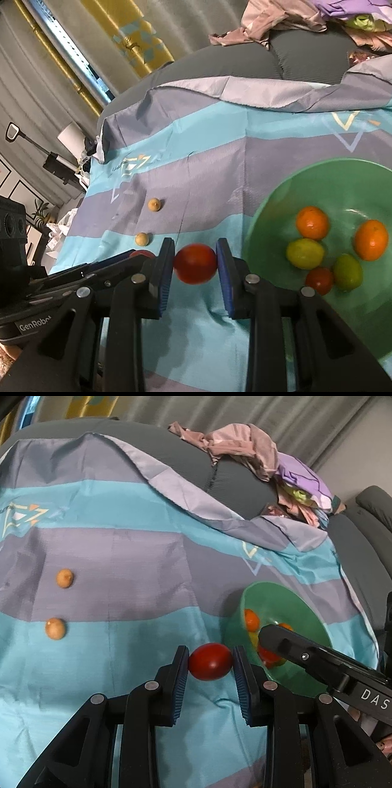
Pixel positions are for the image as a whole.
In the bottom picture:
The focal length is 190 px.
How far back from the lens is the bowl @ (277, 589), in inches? That's 11.9 inches.
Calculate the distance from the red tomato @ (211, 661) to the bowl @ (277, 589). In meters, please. approx 0.242 meters
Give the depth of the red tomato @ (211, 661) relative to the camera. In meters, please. About 0.106 meters.
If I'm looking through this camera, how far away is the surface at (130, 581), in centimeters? I'd say 27.2 centimeters.
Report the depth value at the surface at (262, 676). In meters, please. 0.083 meters, roughly.
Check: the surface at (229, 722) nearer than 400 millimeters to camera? yes
